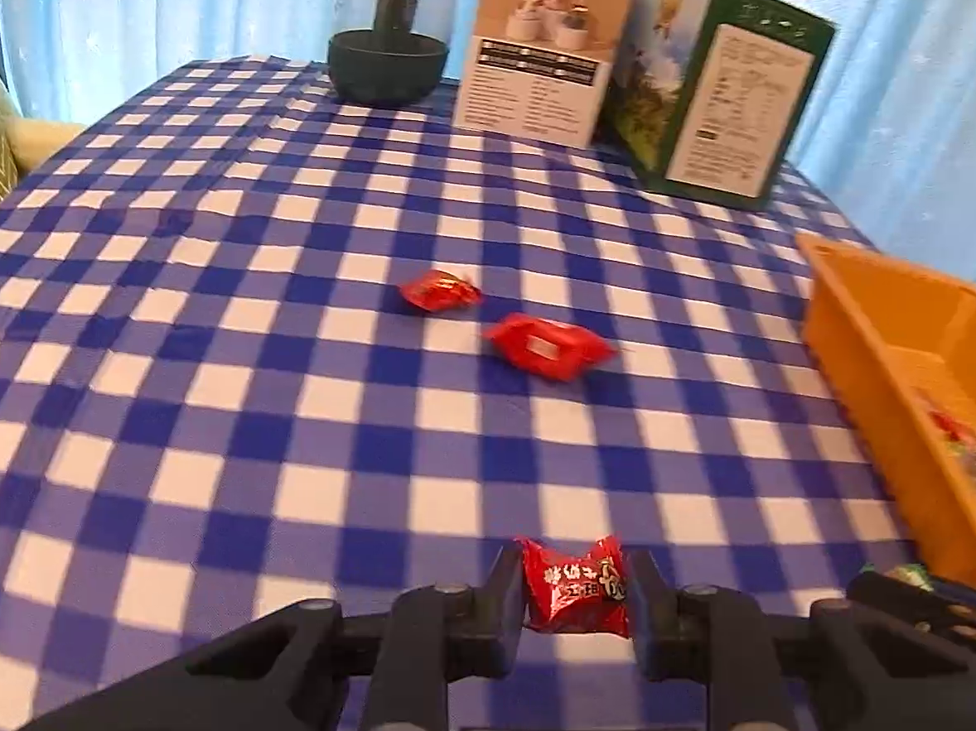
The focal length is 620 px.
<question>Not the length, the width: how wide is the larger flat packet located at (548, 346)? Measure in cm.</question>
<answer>2.9 cm</answer>
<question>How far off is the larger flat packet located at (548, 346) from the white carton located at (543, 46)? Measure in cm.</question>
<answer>35.0 cm</answer>
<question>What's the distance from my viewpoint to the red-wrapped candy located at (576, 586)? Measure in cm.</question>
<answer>13.2 cm</answer>
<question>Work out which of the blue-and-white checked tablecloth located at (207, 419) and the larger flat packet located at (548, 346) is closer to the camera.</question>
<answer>The blue-and-white checked tablecloth</answer>
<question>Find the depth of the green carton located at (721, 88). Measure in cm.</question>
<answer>45.8 cm</answer>
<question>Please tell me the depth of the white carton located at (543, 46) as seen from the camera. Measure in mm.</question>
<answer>489 mm</answer>
